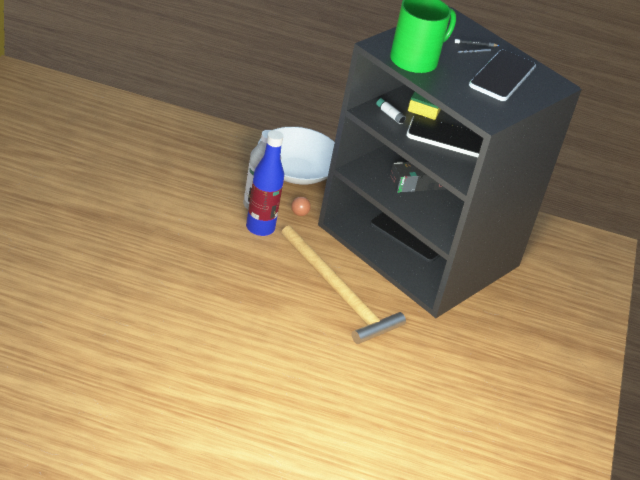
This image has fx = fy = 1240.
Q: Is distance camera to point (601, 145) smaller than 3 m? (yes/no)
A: no
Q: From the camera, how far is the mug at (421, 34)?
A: Estimated at 2.18 m.
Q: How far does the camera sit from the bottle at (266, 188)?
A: The bottle at (266, 188) sits about 2.42 m away.
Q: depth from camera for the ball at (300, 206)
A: Close to 2.54 m.
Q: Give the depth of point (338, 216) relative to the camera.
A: The depth is 2.57 m.
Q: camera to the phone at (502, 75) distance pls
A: 2.25 m from the camera.
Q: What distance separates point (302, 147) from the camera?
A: I'd estimate 2.72 m.
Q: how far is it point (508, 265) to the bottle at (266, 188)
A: That's roughly 0.52 m.
